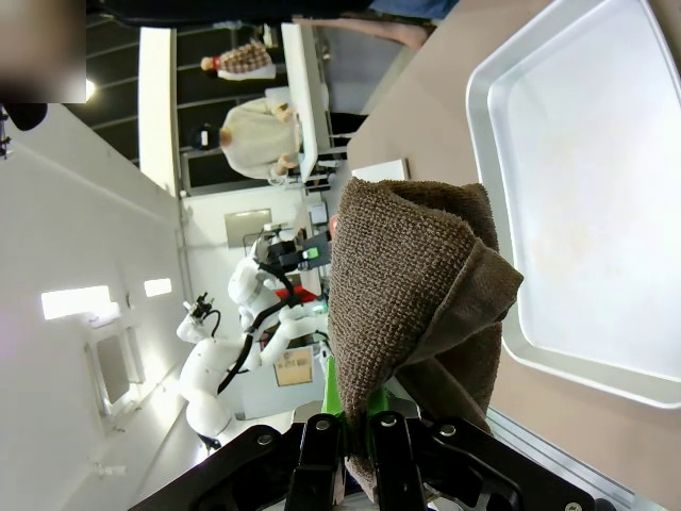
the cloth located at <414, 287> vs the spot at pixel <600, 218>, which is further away spot at pixel <600, 218>
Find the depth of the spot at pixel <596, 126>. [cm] 28.4
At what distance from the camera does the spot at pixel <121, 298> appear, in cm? 318.6
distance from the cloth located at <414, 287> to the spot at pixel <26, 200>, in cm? 261.8
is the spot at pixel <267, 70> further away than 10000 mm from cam No.
